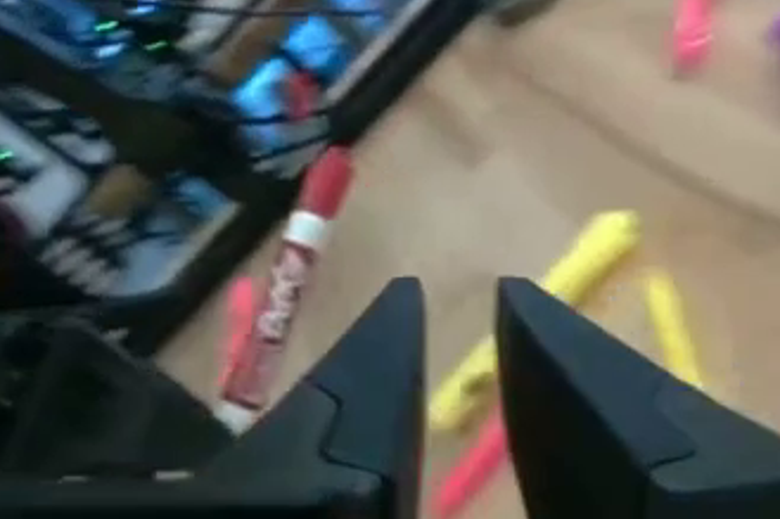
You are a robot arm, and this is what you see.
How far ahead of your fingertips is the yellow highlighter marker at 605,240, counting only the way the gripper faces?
20.1 cm
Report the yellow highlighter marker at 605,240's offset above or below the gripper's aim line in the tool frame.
down by 8.0 cm
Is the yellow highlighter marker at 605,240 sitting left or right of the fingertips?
right
